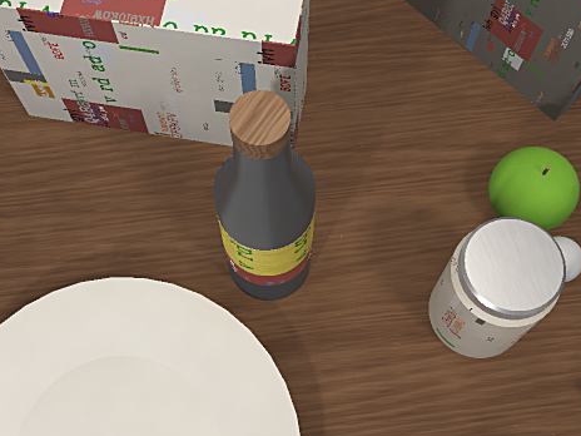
Compute the depth of the box located at (x=139, y=30) in camera coordinates.

Estimated at 53.3 centimeters.

Compute the depth of the jar located at (x=496, y=287) in camera coordinates.

Estimated at 51.4 centimeters.

Compute the depth of the bottle located at (x=264, y=201) in camera coordinates.

Estimated at 47.7 centimeters.

Compute the depth of the point at (x=53, y=307) in camera coordinates.

Estimated at 61.1 centimeters.

